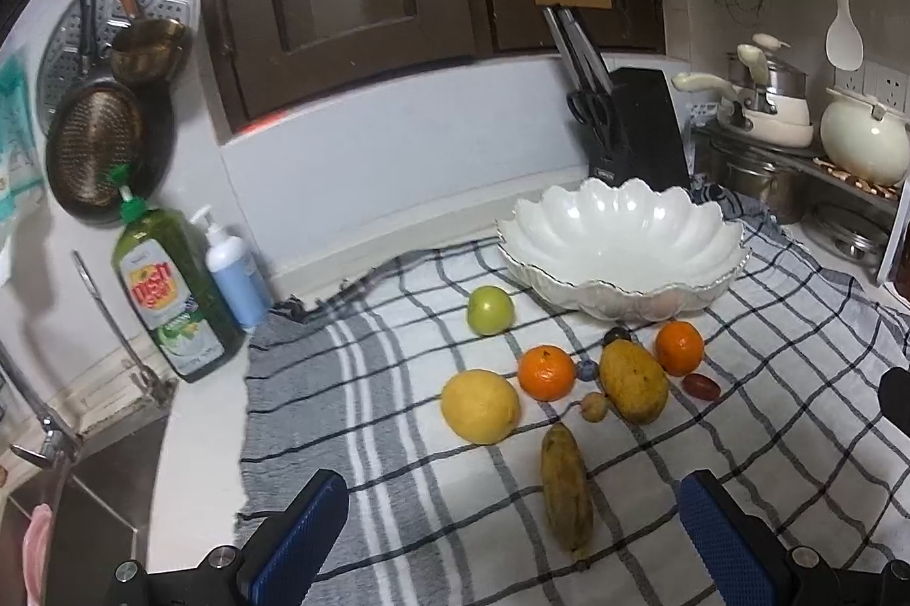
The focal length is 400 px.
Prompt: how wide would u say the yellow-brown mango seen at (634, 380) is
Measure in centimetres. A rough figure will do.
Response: 5 centimetres.

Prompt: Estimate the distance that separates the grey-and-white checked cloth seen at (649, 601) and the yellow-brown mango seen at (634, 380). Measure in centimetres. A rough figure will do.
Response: 16 centimetres.

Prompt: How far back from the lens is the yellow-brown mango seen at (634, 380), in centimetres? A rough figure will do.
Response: 30 centimetres.

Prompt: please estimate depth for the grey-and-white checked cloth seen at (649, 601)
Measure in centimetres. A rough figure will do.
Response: 20 centimetres.

